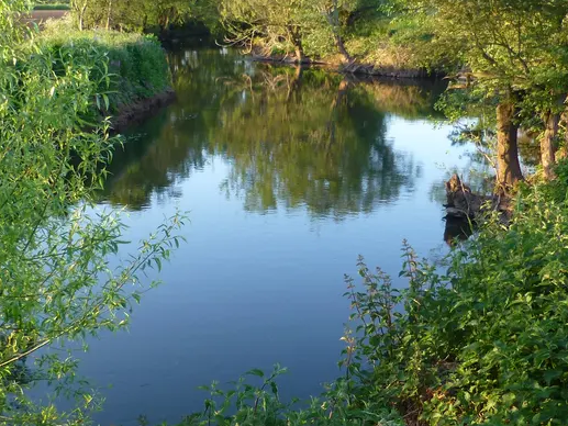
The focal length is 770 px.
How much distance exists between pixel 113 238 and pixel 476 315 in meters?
4.04

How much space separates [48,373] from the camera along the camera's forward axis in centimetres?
714

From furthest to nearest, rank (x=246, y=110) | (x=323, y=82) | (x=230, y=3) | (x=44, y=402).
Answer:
(x=230, y=3) > (x=323, y=82) > (x=246, y=110) > (x=44, y=402)

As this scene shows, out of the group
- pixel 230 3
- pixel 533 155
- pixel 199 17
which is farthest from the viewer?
pixel 199 17

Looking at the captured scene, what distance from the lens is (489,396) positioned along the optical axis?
6.63m

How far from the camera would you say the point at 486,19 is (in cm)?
1791

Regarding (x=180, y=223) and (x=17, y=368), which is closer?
(x=180, y=223)

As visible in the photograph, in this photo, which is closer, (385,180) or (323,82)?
(385,180)

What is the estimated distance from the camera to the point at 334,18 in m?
52.1

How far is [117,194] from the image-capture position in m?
21.9

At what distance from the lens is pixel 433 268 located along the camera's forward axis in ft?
32.7

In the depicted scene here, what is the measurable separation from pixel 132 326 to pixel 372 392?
19.3 ft

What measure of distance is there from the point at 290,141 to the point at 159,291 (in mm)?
15645

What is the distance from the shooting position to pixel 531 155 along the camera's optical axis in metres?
23.4

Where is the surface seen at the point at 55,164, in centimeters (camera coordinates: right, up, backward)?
(-180, 38, -600)

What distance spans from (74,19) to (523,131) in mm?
32297

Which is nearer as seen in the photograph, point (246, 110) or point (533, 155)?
point (533, 155)

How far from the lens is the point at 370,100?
39539 millimetres

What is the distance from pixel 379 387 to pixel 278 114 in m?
27.5

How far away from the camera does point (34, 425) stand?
6832 millimetres

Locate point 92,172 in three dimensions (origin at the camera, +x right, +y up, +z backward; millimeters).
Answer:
(-1629, 342, -6519)

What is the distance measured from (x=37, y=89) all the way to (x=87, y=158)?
0.89m

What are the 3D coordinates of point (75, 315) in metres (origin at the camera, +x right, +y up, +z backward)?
(-1.76, -0.86, -6.45)
